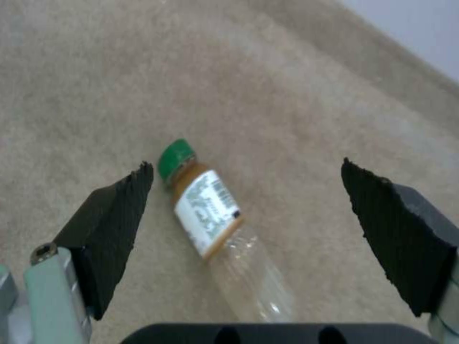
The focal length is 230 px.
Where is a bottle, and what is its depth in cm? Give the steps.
Location: (210, 215)
Endpoints: (198, 252), (244, 224)
Size in the image = √((244 − 198)² + (252 − 224)²) = 54 px
Physical size ≈ 5.0 cm
Distance from the camera = focal length × physical size / size in the image = 230 × 5.0 / 54 = 21.3 cm
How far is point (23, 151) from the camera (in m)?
0.234
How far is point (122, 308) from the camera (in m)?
0.212
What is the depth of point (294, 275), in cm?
26.4
